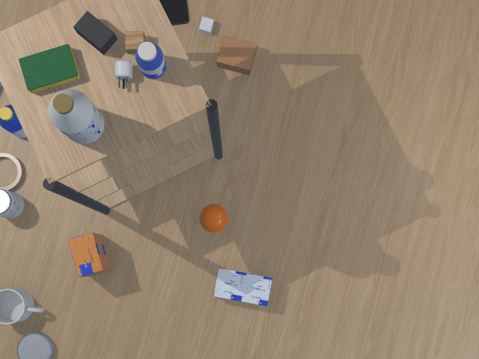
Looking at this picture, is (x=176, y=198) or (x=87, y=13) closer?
(x=87, y=13)

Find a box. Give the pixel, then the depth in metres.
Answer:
[242,286], 2.133 metres

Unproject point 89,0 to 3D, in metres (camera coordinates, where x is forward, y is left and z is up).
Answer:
(1.578, 0.266, 0.318)

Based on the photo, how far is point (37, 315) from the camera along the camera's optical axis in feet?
7.211

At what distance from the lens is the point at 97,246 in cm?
206.7

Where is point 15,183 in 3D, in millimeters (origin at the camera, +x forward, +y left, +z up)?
(2207, 556, -10)

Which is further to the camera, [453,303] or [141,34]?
[453,303]

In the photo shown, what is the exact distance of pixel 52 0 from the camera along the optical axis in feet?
7.478

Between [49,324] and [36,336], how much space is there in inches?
1.95

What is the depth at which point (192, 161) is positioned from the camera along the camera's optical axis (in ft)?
7.310

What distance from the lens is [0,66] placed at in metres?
1.565

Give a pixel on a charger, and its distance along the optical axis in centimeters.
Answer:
[123,71], 153.0 centimeters

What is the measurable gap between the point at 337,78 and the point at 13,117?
0.806m

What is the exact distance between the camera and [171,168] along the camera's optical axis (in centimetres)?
222.6

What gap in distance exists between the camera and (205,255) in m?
2.215

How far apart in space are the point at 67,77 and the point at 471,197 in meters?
1.145

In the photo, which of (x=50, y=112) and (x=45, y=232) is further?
(x=45, y=232)

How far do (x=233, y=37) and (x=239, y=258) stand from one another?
0.549 m

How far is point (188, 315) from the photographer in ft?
7.217
